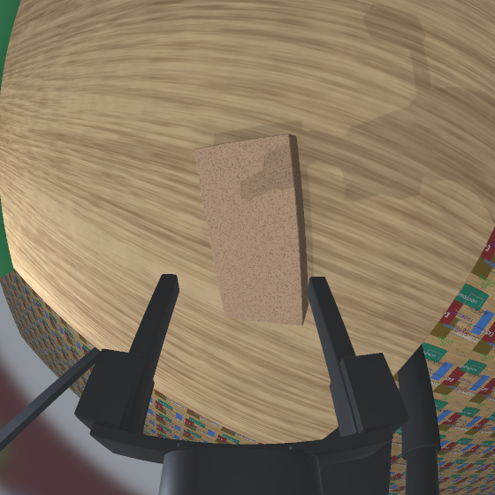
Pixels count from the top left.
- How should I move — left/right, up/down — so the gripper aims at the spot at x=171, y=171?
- Left by 3.8 in; up by 1.4 in
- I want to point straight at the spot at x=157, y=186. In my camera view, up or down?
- Up
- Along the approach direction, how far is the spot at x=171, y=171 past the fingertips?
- 7.4 in
